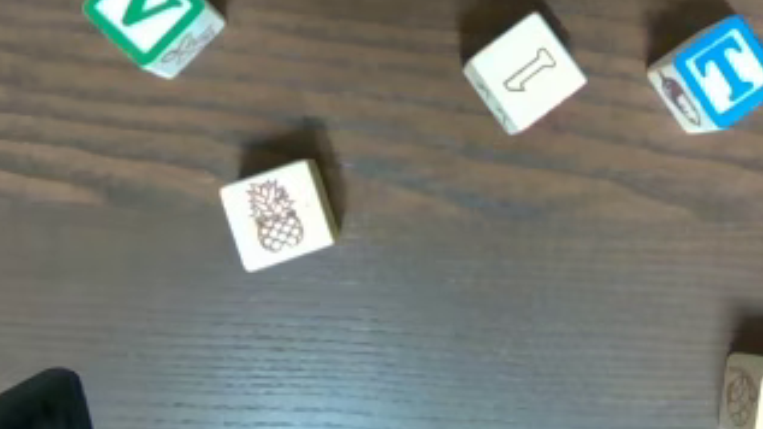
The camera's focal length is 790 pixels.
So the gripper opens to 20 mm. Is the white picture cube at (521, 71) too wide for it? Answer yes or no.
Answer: Yes.
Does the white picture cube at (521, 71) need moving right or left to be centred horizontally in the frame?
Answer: Left.
